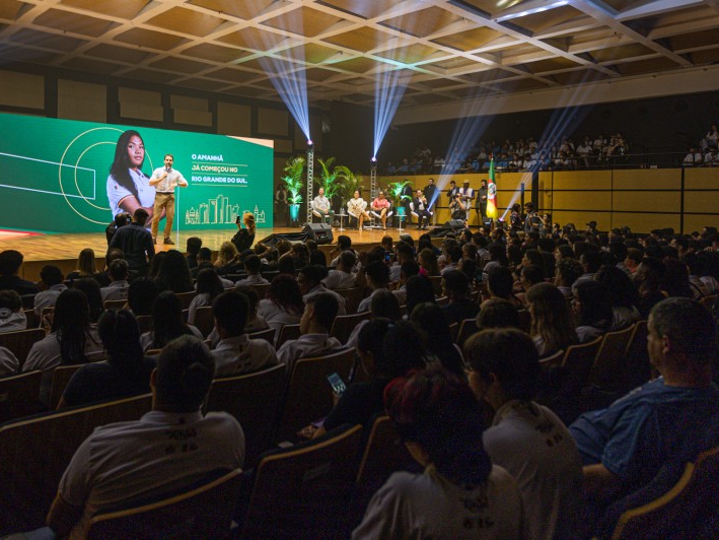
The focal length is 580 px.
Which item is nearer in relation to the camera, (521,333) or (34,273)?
(521,333)

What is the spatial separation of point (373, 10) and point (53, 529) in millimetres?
10633

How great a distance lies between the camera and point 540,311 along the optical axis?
271cm

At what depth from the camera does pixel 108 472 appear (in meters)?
1.45

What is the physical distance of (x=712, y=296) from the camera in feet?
13.1

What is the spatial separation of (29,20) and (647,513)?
516 inches

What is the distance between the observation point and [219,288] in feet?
13.7

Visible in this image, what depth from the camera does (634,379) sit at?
319 centimetres

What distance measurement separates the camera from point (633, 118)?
631 inches

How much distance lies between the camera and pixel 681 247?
742 cm

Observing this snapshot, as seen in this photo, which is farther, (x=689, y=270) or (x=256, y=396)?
(x=689, y=270)

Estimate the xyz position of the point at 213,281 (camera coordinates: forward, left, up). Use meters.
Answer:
(4.10, 1.01, -0.08)

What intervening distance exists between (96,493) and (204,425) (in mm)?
287

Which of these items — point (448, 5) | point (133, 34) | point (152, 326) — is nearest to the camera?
point (152, 326)

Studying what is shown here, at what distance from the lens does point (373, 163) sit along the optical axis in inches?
625

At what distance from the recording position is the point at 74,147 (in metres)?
13.4

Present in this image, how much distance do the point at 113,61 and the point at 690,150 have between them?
557 inches

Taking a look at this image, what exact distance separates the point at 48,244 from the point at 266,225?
6.65m

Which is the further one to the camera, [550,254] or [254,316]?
[550,254]

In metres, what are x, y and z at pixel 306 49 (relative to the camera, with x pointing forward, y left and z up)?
(13.28, 1.19, 5.02)

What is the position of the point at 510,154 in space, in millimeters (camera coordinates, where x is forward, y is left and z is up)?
(17561, -4649, 3536)

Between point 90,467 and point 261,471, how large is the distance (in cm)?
42

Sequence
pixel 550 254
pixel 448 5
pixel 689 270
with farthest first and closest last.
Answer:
1. pixel 448 5
2. pixel 550 254
3. pixel 689 270
